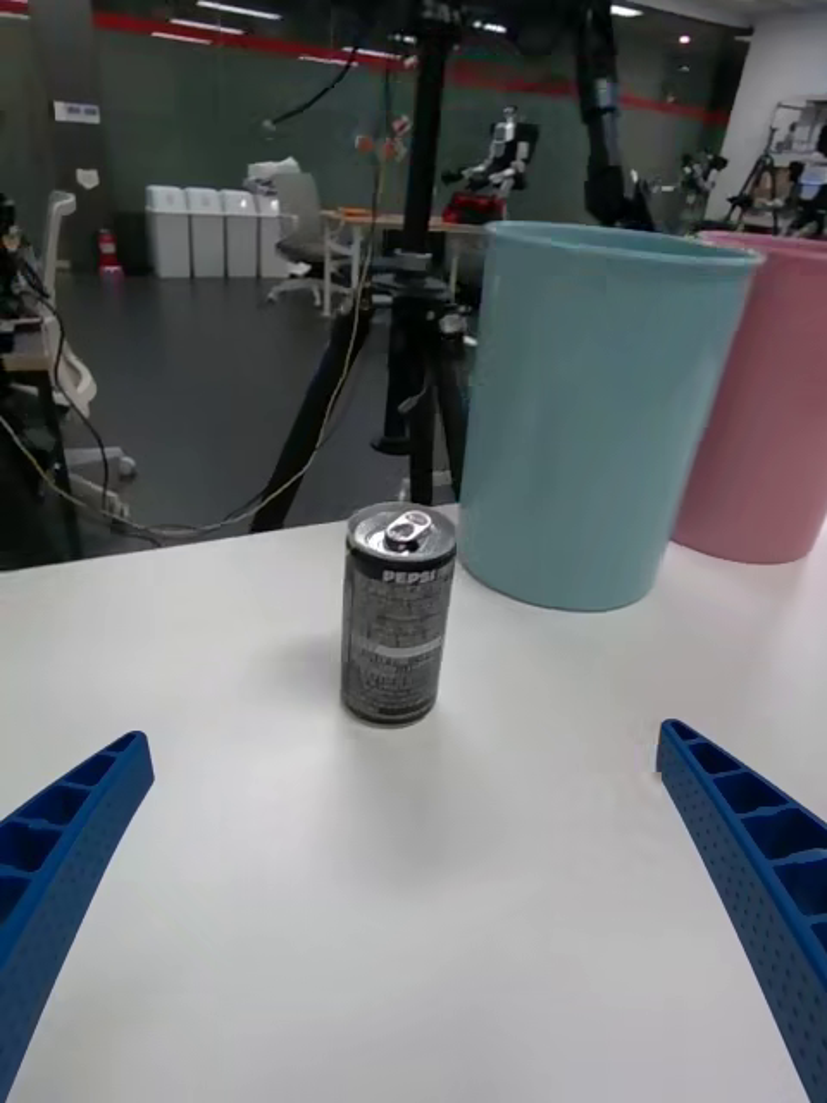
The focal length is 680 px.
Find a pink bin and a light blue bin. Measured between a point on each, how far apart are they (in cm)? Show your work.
Pink bin: pixel (758, 473), depth ~ 49.3 cm
Light blue bin: pixel (593, 392), depth ~ 37.3 cm
Offset across the image ~ 15.7 cm
Depth offset = 49.3 - 37.3 = 12.0 cm
Distance = sqrt(offset across the image**2 + depth offset**2) = sqrt(15.7**2 + 12.0**2) = 19.8 cm
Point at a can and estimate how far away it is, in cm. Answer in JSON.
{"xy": [397, 576], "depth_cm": 29.9}
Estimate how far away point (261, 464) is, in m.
2.696
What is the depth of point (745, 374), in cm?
46.9
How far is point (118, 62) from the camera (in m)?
5.388
